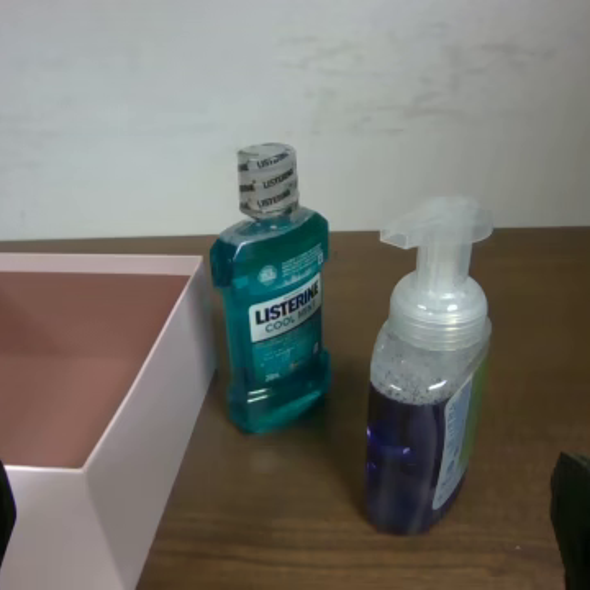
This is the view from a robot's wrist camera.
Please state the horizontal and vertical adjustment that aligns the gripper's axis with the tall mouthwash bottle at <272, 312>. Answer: Move 2 millimetres to the right and 65 millimetres down.
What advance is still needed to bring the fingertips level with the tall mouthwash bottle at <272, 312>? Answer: Still 201 millimetres.
